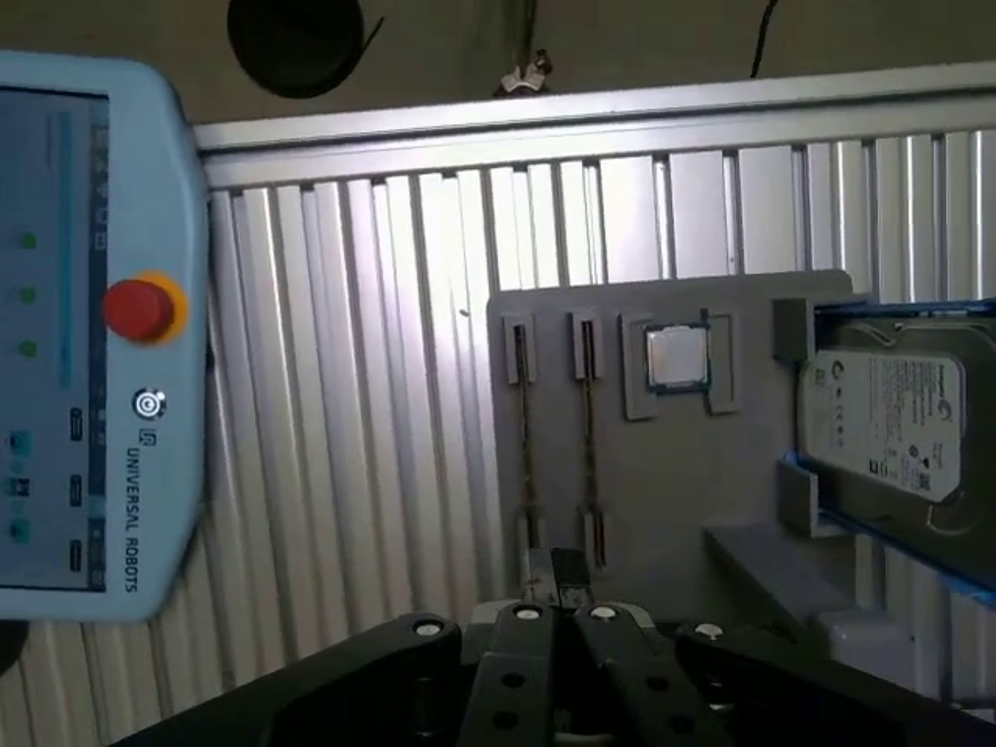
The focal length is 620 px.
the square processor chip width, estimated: 3.3 centimetres
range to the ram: 34.8 centimetres
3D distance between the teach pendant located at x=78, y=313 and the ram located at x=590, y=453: 28.2 centimetres
